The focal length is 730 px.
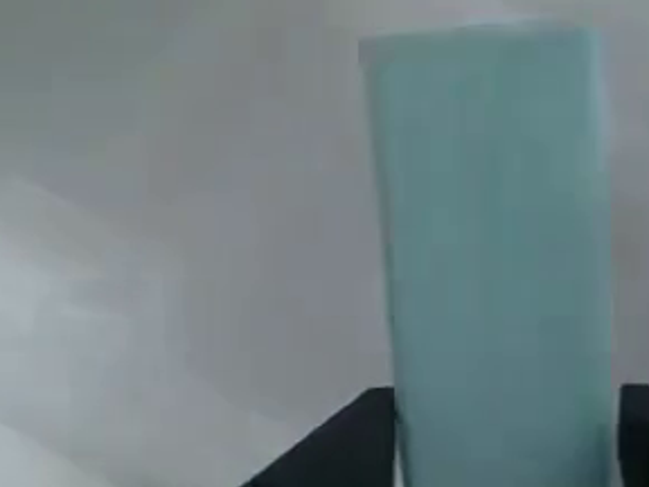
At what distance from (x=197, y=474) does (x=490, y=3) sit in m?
0.115

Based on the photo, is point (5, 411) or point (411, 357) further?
point (5, 411)

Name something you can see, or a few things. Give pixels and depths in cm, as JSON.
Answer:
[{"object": "teal block", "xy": [487, 222], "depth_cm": 9.4}]

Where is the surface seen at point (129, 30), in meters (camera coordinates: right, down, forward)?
(-0.037, -0.041, 0.151)

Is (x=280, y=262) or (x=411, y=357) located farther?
(x=280, y=262)

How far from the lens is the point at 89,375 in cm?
15.3

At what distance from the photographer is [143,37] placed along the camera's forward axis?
0.151 meters

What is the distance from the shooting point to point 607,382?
3.67 inches

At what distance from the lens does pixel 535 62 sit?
3.66 inches

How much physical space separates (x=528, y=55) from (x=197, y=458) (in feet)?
0.350

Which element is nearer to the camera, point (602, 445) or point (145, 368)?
point (602, 445)

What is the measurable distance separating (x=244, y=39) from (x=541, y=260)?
3.30 inches

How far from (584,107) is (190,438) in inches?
4.13

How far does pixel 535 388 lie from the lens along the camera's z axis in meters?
0.094

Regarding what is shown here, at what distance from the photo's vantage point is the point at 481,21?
15.2 centimetres

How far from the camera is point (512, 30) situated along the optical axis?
3.67 inches

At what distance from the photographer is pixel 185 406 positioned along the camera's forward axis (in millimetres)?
155

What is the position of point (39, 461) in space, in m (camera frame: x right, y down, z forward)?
(-0.055, 0.043, 0.152)
